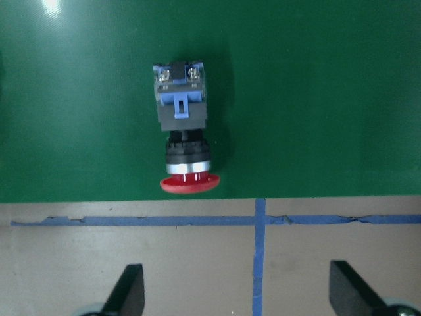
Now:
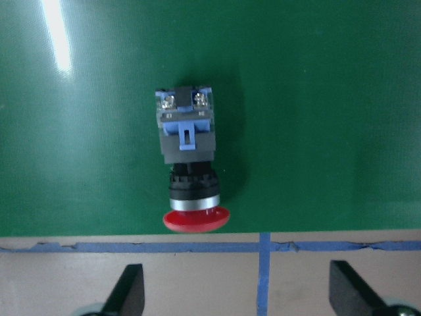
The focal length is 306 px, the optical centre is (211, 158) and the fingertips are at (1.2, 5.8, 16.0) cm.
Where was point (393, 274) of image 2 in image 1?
[380, 247]
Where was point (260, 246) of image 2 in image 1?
[255, 220]
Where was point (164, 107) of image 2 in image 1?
[160, 80]
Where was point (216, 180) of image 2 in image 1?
[207, 147]
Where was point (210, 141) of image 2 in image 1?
[202, 110]
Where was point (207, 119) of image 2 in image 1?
[199, 90]
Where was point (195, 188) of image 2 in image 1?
[188, 153]
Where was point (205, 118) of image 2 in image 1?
[197, 89]
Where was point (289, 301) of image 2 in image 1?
[283, 272]
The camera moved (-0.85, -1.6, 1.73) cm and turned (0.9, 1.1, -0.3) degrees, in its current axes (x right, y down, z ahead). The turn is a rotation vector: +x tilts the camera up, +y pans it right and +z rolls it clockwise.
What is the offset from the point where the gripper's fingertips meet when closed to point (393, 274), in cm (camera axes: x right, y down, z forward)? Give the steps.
Same point in image 1: (380, 247)
Lens distortion: small
Without the rotation = (380, 247) rotated by (-0.9, -1.1, 0.3) degrees = (373, 252)
Disparity in y = 252 - 274 = -22 px
Pixels from centre = 252 - 158 = 94 px
Depth = (focal length * move down - pixels from centre * move ahead) / disparity = (306 * (-1.6) - 94 * 1.73) / (-22) = (-489.6 - 162.62) / (-22) = -652.22 / (-22) = 29.6 cm
Right of the camera = (x - centre x) * depth / focal length = (393 - 211) * 29.6 / 306 = 17.6 cm
Down from the camera = (y - centre y) * depth / focal length = (274 - 158) * 29.6 / 306 = 11.2 cm
From the fingertips = (right, down, depth) - fingertips = (17.6, 11.2, 29.6) - (1.2, 5.8, 16.0) = (16.4, 5.4, 13.6) cm
Between the fingers? no
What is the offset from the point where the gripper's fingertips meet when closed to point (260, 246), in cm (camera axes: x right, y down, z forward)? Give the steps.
Same point in image 1: (255, 220)
Lens distortion: small
Without the rotation = (255, 220) rotated by (-0.9, -1.1, 0.3) degrees = (249, 225)
Disparity in y = 225 - 246 = -21 px
Pixels from centre = 225 - 158 = 67 px
Depth = (focal length * move down - pixels from centre * move ahead) / disparity = (306 * (-1.6) - 67 * 1.73) / (-21) = (-489.6 - 115.91) / (-21) = -605.51 / (-21) = 28.8 cm
Right of the camera = (x - centre x) * depth / focal length = (260 - 211) * 28.8 / 306 = 4.6 cm
Down from the camera = (y - centre y) * depth / focal length = (246 - 158) * 28.8 / 306 = 8.3 cm
From the fingertips = (right, down, depth) - fingertips = (4.6, 8.3, 28.8) - (1.2, 5.8, 16.0) = (3.4, 2.5, 12.8) cm
Between the fingers? no
